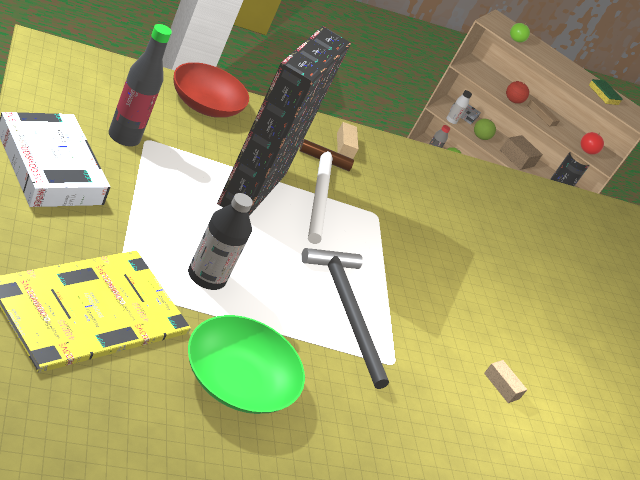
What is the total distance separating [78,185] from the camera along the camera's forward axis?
1560 mm

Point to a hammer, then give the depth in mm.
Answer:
(350, 305), 1645 mm

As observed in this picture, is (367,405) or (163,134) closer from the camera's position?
(367,405)

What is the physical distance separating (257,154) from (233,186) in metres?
0.084

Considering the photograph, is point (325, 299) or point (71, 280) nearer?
point (71, 280)

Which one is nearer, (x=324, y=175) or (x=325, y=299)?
(x=325, y=299)

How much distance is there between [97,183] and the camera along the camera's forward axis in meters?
1.583

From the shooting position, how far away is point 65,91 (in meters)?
1.802

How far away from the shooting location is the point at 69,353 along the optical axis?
4.395 feet

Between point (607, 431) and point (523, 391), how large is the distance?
187 millimetres

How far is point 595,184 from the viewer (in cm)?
343.8

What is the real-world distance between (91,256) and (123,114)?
1.048 ft

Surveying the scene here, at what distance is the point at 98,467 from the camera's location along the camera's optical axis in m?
1.242

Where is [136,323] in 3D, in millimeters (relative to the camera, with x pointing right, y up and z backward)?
(-268, -122, -1431)

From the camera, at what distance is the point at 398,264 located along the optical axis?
6.003 feet

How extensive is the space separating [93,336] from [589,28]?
4408mm

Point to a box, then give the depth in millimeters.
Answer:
(285,117), 1603 millimeters

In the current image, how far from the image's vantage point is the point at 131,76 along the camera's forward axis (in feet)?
5.506

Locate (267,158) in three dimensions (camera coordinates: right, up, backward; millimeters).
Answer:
(-89, 138, -1654)
